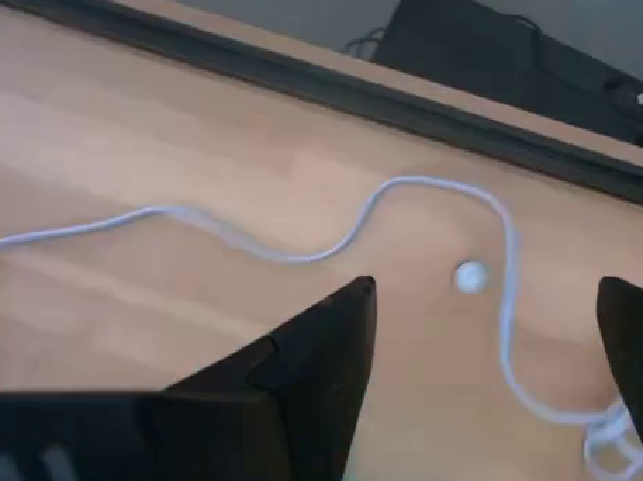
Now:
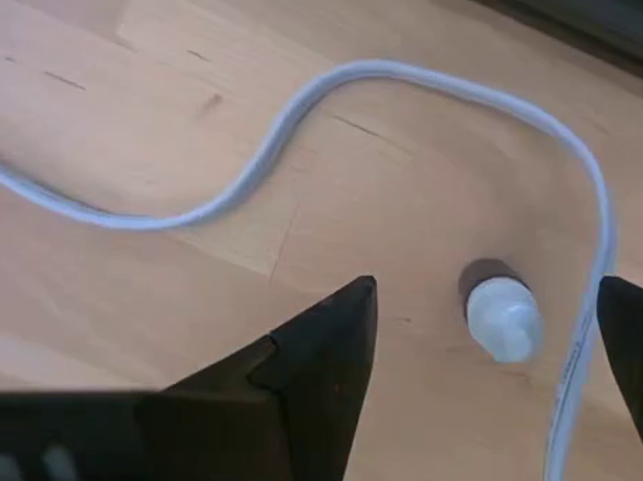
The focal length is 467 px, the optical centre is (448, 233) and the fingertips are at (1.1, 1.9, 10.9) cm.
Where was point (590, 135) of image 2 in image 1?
[504, 200]
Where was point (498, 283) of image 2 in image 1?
[469, 264]
